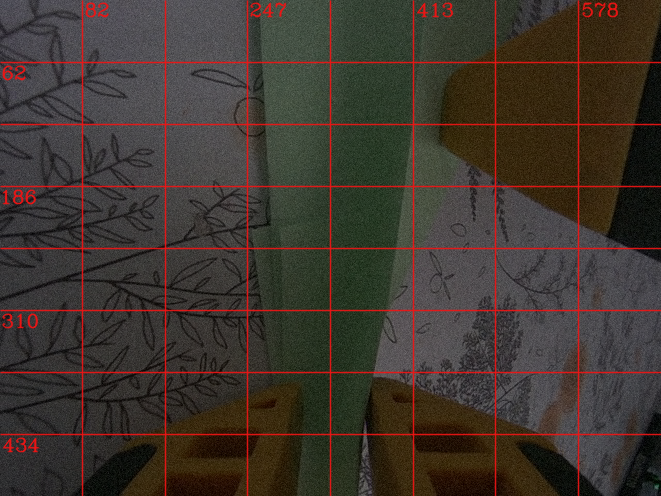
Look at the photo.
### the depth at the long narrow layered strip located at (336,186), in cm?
9.0 cm

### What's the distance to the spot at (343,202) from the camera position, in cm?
9.0 cm

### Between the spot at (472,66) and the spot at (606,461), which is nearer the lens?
the spot at (472,66)

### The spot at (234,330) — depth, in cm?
8.5 cm

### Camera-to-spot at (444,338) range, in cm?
13.8 cm

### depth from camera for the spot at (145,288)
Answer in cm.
7.2 cm

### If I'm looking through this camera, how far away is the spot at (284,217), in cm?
8.7 cm

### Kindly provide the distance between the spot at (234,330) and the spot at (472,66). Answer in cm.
7.1 cm

